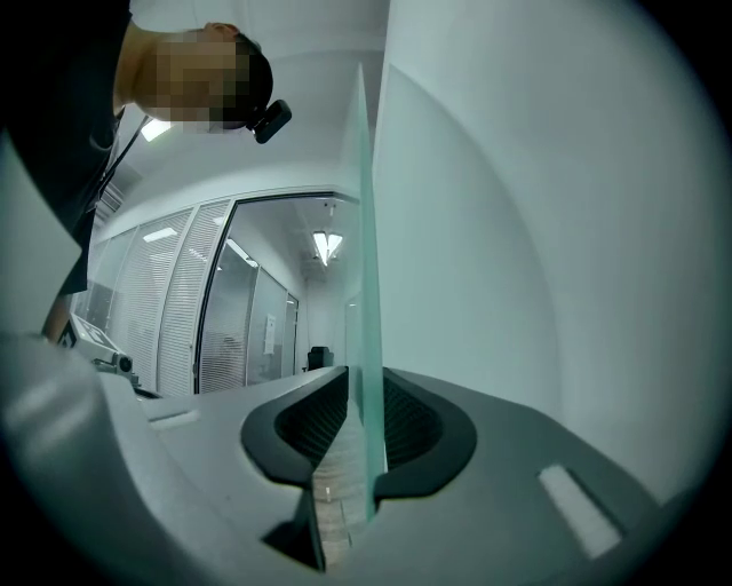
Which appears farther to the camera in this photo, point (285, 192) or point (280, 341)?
point (280, 341)

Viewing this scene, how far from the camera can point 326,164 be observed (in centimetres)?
113.3

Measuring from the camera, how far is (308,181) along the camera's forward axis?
3.517ft

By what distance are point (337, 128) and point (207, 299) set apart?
182.7cm

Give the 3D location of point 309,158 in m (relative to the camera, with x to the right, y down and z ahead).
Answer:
(-0.456, -1.038, 1.152)

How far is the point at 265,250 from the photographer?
223.9 centimetres

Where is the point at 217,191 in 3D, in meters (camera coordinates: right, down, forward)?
(-1.219, -0.791, 1.040)

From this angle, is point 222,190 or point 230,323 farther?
point 230,323

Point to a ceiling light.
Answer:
(327,244)

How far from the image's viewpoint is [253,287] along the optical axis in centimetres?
192.8

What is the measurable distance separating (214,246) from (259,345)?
5.010 ft

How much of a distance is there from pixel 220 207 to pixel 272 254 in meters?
1.528

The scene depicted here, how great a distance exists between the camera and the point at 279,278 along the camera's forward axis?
2.732 meters

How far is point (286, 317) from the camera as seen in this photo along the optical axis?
10.148 feet

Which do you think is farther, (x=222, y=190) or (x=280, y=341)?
(x=280, y=341)

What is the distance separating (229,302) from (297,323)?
2297mm

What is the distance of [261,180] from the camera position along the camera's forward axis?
107.2 centimetres

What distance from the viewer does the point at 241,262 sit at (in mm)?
1691
